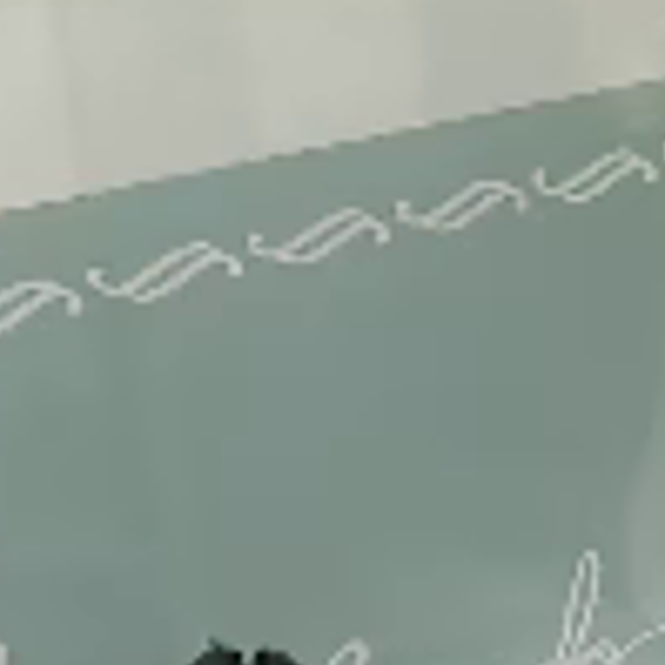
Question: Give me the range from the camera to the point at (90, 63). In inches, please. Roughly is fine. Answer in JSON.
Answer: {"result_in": 12}

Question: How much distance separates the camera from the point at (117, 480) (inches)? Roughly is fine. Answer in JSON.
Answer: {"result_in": 13}

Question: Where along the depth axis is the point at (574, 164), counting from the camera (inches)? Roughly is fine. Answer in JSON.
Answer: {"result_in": 14}

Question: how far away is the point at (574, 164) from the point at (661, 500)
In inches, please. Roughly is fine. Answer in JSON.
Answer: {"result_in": 3}

